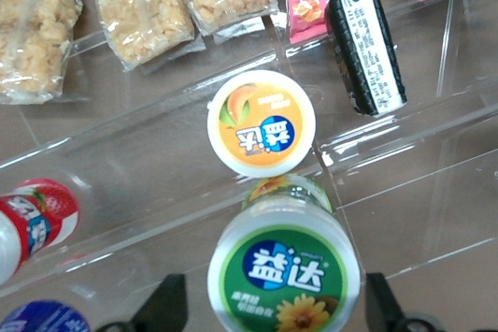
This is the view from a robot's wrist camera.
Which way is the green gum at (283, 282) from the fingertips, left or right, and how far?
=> 0.4 centimeters right
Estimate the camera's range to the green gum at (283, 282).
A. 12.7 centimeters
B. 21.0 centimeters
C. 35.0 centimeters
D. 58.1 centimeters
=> A
